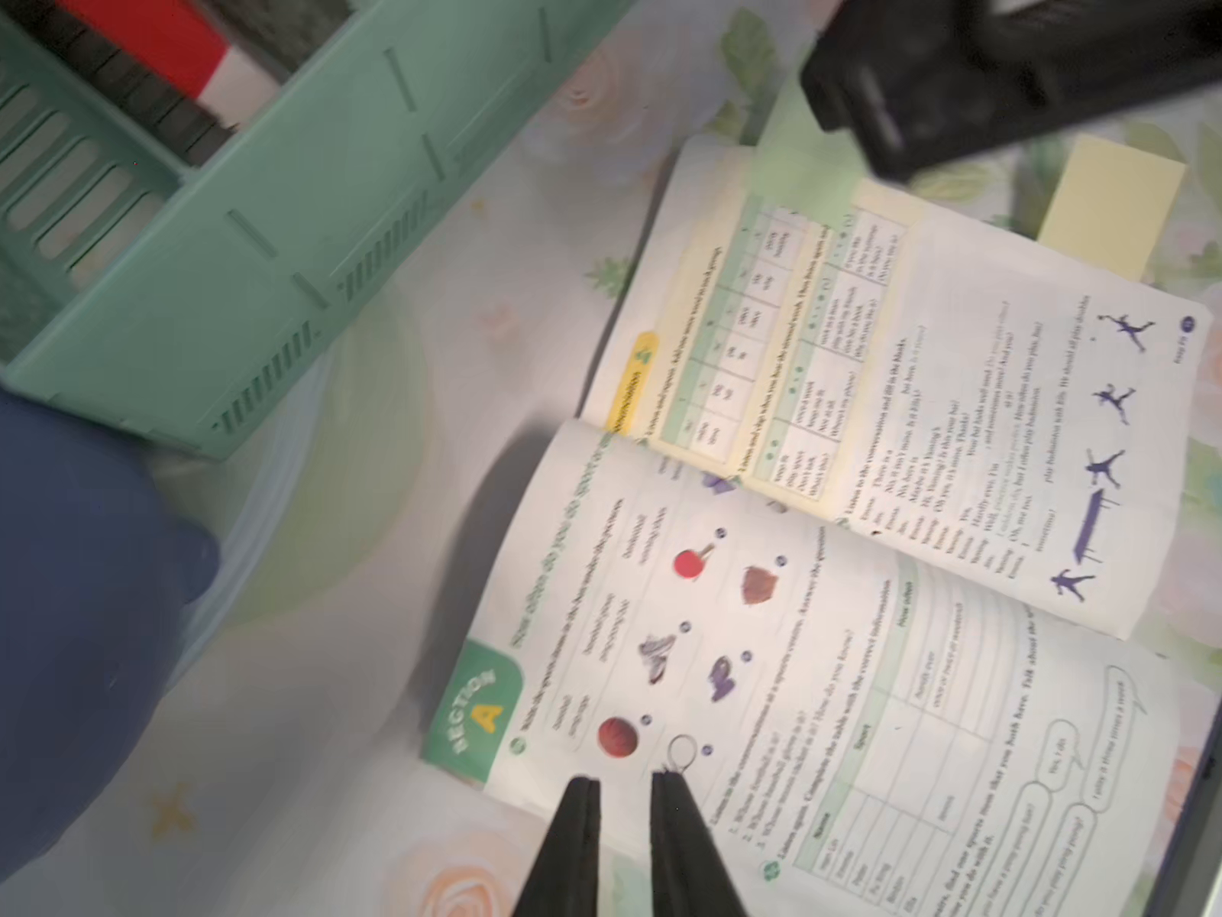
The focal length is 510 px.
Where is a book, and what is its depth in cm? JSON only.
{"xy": [822, 578], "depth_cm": 20.3}
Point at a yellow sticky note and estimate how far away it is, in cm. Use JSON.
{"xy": [1117, 186], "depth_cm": 25.0}
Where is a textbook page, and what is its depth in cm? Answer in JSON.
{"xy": [919, 746], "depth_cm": 19.6}
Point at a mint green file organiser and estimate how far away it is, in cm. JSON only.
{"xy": [145, 288], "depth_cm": 16.2}
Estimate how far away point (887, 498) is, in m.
0.229
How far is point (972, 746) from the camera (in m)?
0.197
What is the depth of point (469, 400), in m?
0.240
